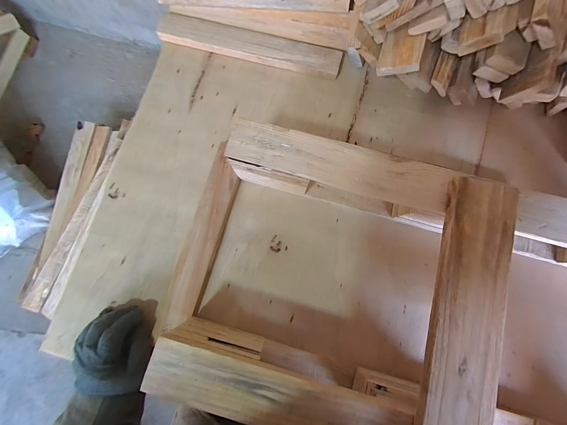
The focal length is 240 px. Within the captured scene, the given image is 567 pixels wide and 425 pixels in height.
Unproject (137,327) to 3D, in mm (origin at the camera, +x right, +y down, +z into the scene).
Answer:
(-217, 172, 362)

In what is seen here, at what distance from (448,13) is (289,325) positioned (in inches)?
19.89

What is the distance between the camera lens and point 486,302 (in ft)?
0.90

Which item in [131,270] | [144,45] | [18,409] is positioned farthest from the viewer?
[144,45]

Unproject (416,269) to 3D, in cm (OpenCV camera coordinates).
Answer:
(22.2, 9.5, 40.5)

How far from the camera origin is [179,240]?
0.41m

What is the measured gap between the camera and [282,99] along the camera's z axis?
1.490 feet

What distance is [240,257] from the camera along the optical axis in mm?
410

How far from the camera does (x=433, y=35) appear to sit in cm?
37.9

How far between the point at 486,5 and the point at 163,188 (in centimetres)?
53.7

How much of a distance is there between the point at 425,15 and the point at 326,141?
0.782 ft

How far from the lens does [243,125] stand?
12.65 inches

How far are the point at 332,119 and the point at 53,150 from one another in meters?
1.43

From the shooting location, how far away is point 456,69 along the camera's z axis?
41.2cm

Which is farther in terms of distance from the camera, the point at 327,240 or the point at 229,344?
the point at 327,240

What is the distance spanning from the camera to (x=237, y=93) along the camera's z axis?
0.46m

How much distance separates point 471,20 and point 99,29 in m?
1.52

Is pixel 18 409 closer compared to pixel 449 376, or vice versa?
pixel 449 376

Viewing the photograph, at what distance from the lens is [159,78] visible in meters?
0.46

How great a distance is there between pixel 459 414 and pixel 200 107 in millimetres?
568

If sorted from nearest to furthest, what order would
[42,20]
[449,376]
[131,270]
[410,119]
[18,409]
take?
[449,376] → [131,270] → [410,119] → [18,409] → [42,20]

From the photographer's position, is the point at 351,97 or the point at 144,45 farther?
the point at 144,45

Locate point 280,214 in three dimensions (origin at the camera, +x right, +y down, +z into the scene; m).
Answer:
(-0.004, 0.003, 0.422)
